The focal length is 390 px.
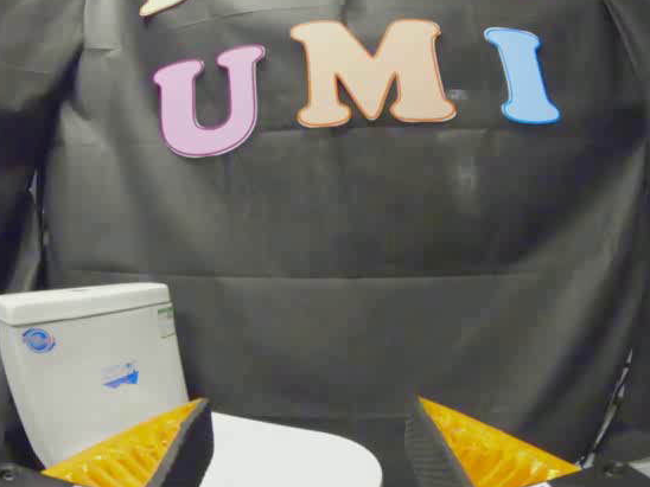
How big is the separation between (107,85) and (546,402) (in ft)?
4.789

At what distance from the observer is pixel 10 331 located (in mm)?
416

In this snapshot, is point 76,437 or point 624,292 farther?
point 624,292

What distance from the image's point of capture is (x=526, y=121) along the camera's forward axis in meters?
0.715

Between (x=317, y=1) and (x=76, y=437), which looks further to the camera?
(x=317, y=1)

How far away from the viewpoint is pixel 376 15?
0.747 m

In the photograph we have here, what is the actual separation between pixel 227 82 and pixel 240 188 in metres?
0.301

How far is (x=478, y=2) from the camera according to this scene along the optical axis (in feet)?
2.340

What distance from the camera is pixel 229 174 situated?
32.89 inches

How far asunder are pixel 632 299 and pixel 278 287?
82.6cm

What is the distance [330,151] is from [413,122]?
18.7 cm

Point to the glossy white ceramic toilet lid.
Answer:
[292, 479]

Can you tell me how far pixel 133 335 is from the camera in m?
0.590

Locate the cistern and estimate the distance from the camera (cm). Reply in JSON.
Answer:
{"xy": [89, 366], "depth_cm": 50.2}

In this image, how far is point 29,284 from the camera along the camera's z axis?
30.13 inches

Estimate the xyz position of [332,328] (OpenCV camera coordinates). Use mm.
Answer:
(17, 207, 803)

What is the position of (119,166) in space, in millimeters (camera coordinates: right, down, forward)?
(-519, -229, 871)

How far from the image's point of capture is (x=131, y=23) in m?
0.860
